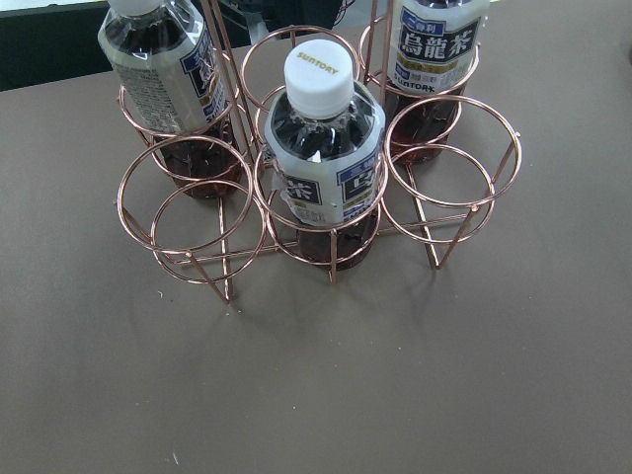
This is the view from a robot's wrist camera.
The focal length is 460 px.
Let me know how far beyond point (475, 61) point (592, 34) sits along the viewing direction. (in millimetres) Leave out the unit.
159
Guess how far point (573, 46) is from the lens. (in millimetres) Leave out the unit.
478
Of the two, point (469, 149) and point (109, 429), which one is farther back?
point (469, 149)
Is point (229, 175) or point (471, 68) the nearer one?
point (471, 68)
